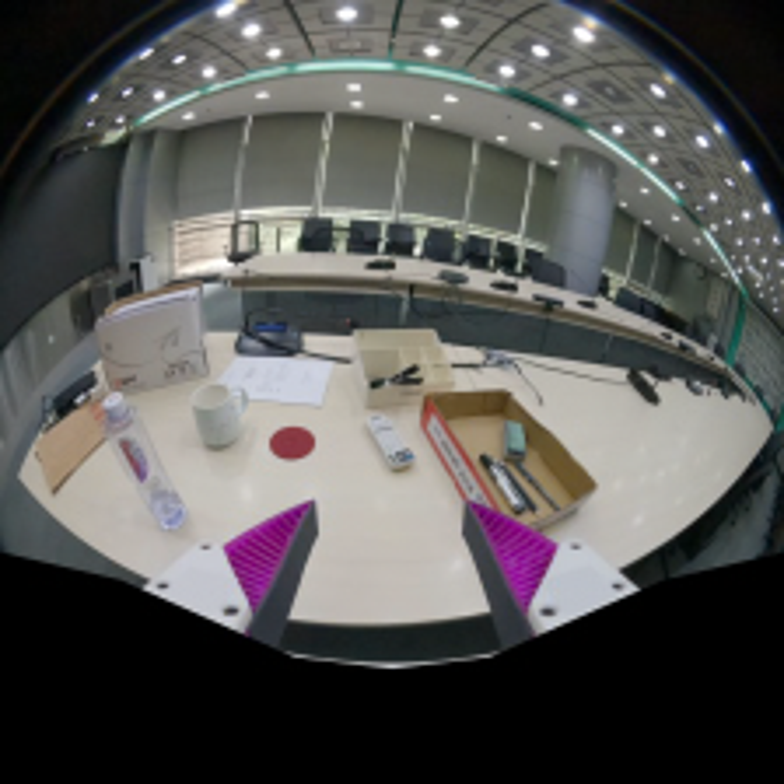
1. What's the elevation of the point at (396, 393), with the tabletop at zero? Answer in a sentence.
Relative to the tabletop, the height of the point at (396, 393) is 3.6 centimeters.
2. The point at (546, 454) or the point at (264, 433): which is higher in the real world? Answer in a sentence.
The one that's higher is the point at (546, 454).
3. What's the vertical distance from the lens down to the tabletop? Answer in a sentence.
The camera is 41.4 centimeters above the tabletop.
